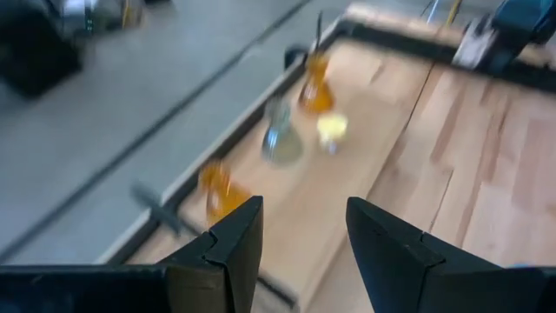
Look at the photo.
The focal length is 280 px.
Relative to the camera, the spot at pixel <253, 94> sits at a depth of 190.6 centimetres.
Measured point to point, the spot at pixel <13, 102> and the spot at pixel <253, 94> are 180.0 centimetres apart.
Of the spot at pixel <415, 235> and the spot at pixel <274, 56>, the one in front from the camera's view is the spot at pixel <415, 235>.
In camera coordinates, the spot at pixel <357, 46> has a depth of 71.0 centimetres.
In camera coordinates, the spot at pixel <337, 255> has a depth of 40.7 centimetres.
